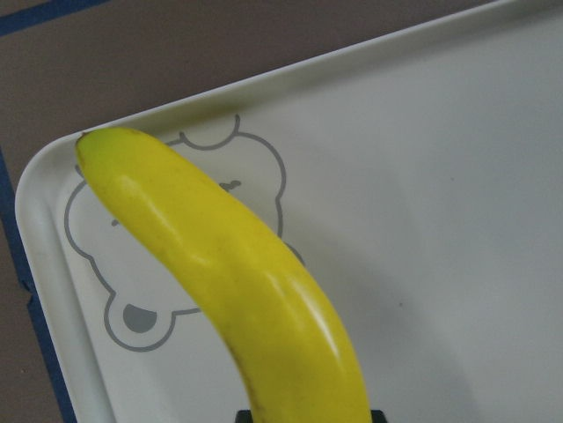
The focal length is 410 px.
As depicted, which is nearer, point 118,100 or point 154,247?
point 154,247

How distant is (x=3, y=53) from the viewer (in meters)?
0.210

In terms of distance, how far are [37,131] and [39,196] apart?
0.113 feet

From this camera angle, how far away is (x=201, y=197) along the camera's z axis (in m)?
0.154

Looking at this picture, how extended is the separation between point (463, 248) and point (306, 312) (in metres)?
0.102

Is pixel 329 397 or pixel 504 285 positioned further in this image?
pixel 504 285

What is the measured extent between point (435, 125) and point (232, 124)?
0.332 feet

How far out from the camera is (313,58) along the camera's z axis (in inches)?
7.77

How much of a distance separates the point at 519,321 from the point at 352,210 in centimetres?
9.8

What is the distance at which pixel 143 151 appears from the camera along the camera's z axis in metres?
0.165

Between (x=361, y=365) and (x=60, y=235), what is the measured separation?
16.2 cm

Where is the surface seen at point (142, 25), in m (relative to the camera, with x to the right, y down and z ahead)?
(-0.071, -0.096, 0.209)

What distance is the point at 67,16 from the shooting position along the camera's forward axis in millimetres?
210

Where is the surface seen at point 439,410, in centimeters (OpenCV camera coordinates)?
(7.7, 9.5, 19.8)

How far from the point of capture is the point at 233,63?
20.8cm

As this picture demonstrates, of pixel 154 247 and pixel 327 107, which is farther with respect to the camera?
pixel 327 107

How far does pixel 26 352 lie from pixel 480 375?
22.5 cm

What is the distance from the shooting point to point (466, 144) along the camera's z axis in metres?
0.203

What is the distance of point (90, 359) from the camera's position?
19.9 cm

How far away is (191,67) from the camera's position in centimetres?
20.8

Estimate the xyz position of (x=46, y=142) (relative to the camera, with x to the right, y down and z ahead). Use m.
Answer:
(-0.120, -0.036, 0.208)
